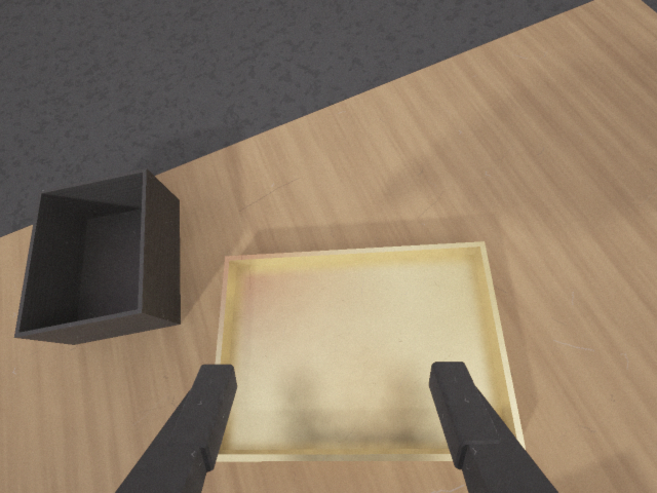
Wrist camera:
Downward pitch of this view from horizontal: 68°
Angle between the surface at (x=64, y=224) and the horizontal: 90°
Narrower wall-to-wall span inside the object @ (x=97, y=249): 5 centimetres
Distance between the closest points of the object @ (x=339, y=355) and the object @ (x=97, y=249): 2 centimetres
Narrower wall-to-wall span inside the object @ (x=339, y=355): 7 centimetres
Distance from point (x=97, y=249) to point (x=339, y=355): 13 centimetres
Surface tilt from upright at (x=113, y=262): 90°
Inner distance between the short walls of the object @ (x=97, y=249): 6 centimetres
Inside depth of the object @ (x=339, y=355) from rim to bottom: 1 centimetre
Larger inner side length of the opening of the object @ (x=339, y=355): 11 centimetres
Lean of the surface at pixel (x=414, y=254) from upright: 6°
